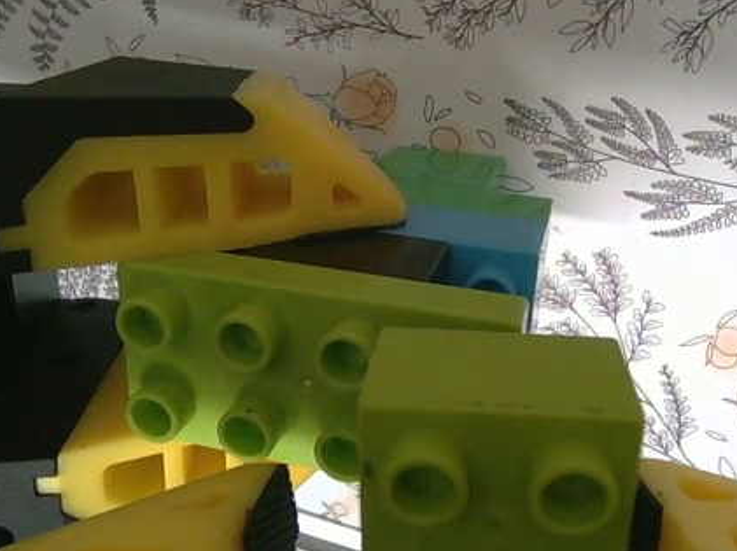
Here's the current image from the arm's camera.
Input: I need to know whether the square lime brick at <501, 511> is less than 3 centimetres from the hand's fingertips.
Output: yes
